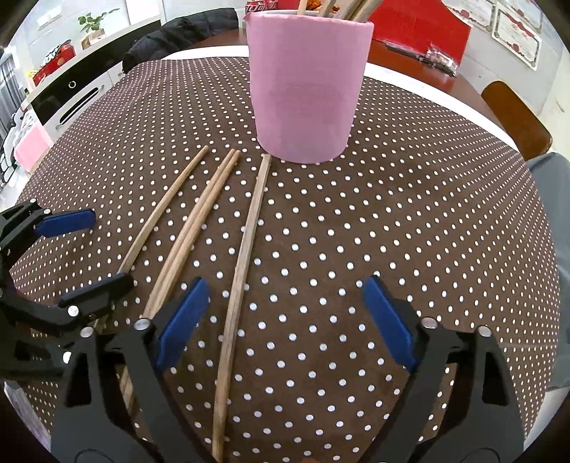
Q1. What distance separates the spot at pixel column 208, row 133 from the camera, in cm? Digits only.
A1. 18.8

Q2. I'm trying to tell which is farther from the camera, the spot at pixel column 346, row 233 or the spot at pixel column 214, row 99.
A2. spot at pixel column 214, row 99

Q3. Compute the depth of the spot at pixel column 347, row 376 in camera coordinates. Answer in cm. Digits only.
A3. 9.1

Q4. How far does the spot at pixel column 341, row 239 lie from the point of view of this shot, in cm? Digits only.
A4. 13.3

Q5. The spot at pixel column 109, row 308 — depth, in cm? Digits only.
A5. 10.4

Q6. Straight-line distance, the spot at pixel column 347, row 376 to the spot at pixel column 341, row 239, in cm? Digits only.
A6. 8.2

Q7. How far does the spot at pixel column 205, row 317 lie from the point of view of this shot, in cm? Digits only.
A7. 10.8

